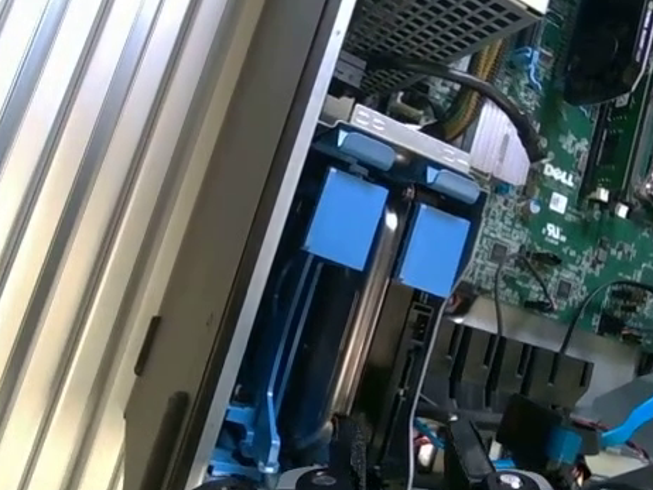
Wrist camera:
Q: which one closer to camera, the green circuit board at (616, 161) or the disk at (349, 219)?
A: disk
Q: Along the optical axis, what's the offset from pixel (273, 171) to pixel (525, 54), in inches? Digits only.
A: 7.3
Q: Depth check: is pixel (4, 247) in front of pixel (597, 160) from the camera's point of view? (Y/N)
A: Y
